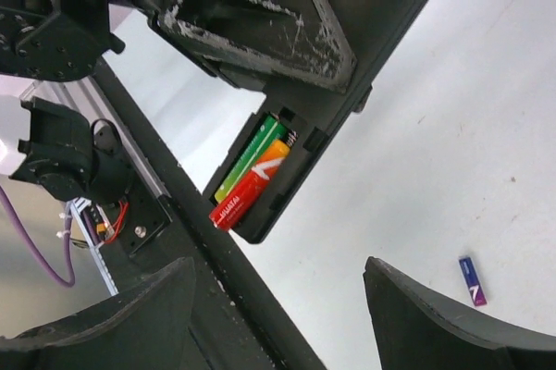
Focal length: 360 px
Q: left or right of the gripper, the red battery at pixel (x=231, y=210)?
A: Easy: left.
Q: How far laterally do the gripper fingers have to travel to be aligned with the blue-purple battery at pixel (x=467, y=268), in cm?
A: Roughly 16.8 cm to the right.
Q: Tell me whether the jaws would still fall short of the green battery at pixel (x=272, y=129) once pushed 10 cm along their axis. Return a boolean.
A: False
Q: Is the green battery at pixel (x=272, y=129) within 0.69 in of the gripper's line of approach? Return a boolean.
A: False
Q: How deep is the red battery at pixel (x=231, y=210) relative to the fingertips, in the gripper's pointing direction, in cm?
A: The red battery at pixel (x=231, y=210) is 1.8 cm ahead.
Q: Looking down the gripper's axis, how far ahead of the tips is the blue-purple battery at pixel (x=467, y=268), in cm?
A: 9.1 cm from the fingertips.
